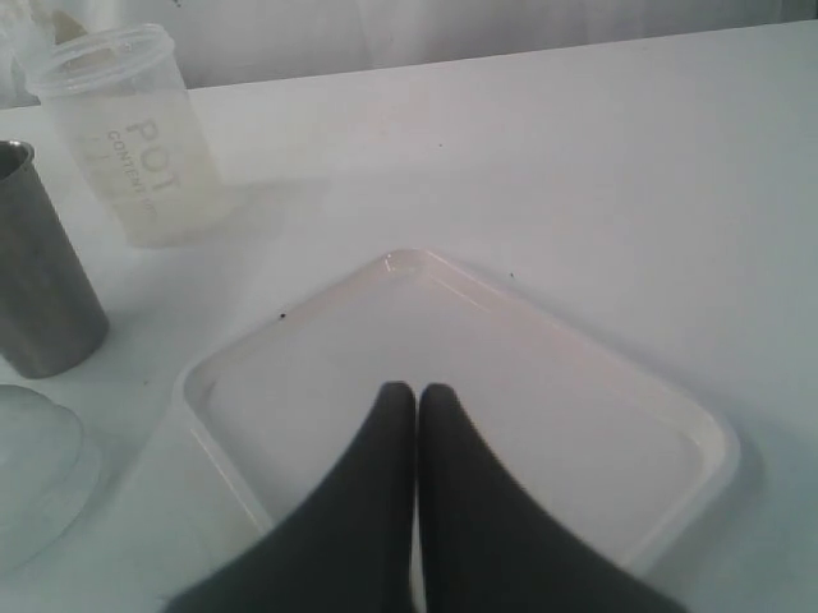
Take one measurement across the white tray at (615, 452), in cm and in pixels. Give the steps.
True span ≈ 27.6 cm
Edges: (188, 370), (736, 438)
Span in pixels = sqrt((736 - 188)^2 + (438 - 370)^2) = 552 px
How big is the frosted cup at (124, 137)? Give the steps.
True span ≈ 16.4 cm
Edges: (90, 35), (161, 245)
Span in pixels = sqrt((161 - 90)^2 + (245 - 35)^2) = 222 px
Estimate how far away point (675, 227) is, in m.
0.411
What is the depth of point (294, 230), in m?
0.483
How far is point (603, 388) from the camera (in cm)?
31.5
